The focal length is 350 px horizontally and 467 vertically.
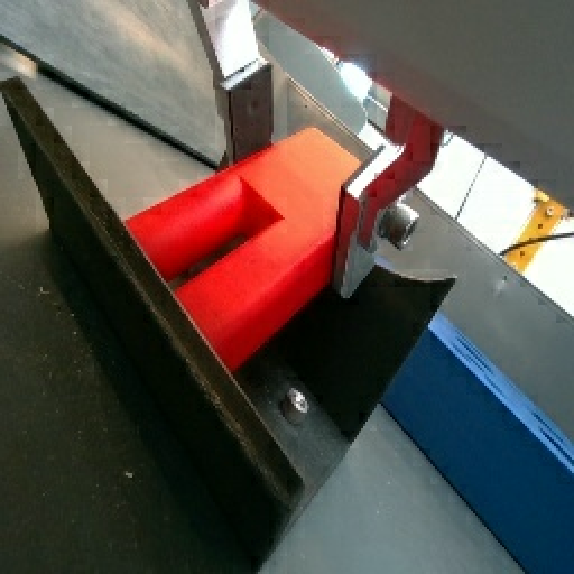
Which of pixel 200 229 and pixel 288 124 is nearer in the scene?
pixel 200 229

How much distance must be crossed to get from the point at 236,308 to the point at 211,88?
0.395 metres

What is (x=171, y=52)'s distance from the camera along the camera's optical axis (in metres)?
0.376

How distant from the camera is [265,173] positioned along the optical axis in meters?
0.133

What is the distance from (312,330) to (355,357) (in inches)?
0.83

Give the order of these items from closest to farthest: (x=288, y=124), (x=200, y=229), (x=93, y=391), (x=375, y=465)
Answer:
(x=93, y=391) → (x=200, y=229) → (x=375, y=465) → (x=288, y=124)

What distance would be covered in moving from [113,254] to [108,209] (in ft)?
0.034

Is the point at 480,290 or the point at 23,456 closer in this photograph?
the point at 23,456

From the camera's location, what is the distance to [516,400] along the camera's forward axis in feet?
0.904

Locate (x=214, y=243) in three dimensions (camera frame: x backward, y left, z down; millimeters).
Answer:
(-126, 24, -12)

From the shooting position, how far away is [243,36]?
12.7 cm

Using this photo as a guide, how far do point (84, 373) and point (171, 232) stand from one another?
0.040m

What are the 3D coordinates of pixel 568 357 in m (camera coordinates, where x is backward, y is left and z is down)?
(-0.465, -0.386, 0.071)

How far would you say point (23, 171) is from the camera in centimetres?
14.9

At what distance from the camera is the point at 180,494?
0.090 meters

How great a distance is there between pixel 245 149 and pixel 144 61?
10.18 inches

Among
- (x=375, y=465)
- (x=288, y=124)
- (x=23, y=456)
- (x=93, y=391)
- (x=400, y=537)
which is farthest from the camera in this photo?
(x=288, y=124)

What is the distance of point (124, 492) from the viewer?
0.267 feet

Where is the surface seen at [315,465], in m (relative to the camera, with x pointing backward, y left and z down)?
(-0.125, -0.012, 0.048)

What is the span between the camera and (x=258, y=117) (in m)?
0.141

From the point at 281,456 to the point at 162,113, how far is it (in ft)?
1.157

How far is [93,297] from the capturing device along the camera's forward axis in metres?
0.114

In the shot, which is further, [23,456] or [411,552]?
[411,552]
